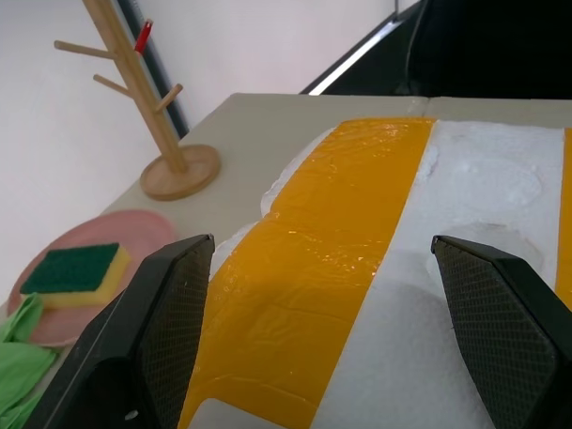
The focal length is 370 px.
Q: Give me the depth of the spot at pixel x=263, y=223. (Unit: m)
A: About 0.136 metres.
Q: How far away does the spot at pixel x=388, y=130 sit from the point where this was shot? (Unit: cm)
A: 16.5 centimetres or so.
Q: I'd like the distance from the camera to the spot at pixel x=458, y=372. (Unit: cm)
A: The camera is 9.0 centimetres from the spot at pixel x=458, y=372.
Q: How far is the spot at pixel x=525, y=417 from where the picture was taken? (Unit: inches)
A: About 2.5 inches.
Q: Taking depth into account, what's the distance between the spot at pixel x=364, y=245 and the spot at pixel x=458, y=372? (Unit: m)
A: Somewhere around 0.045 metres.
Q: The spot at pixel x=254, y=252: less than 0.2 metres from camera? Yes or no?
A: Yes
